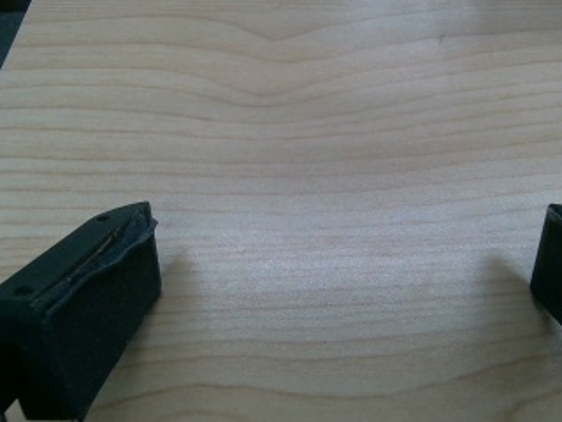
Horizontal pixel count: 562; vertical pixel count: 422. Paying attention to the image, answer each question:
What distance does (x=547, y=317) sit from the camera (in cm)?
8.9

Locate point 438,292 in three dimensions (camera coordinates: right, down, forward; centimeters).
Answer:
(4.1, 2.1, 9.7)

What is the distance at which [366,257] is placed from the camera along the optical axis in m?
0.10

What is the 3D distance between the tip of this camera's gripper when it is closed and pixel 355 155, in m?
0.03

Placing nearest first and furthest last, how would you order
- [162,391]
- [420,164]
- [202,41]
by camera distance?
1. [162,391]
2. [420,164]
3. [202,41]

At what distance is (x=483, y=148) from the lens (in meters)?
0.11

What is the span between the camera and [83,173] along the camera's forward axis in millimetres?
119

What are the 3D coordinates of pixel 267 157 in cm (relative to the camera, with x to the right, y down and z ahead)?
(-0.4, -1.6, 11.8)

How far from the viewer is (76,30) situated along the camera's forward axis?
144mm

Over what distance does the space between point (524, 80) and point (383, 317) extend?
96mm

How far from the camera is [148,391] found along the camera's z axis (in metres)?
0.09

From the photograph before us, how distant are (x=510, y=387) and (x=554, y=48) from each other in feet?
0.38

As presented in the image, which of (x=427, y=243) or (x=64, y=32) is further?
(x=64, y=32)

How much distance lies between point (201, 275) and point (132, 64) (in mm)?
81

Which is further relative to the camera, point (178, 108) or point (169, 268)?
point (178, 108)

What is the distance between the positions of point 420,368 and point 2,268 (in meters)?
0.11

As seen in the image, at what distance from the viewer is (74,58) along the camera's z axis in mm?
138

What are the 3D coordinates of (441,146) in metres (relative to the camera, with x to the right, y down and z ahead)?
(0.050, -0.020, 0.115)

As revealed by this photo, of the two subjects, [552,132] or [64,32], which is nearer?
[552,132]

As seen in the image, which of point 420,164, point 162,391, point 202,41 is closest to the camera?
point 162,391

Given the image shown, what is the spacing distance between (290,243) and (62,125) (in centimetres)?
8.4

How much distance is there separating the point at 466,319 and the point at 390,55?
91 mm

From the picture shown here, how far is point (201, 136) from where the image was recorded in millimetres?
123

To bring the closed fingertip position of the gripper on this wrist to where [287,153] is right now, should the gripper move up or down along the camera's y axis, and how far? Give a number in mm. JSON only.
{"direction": "up", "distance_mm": 25}

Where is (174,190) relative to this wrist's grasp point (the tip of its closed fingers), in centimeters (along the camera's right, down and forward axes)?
(-4.8, -1.4, 0.2)

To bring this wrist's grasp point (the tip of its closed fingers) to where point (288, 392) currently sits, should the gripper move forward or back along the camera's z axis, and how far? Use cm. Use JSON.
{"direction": "back", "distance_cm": 2.3}

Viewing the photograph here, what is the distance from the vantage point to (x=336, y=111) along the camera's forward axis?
0.404 feet
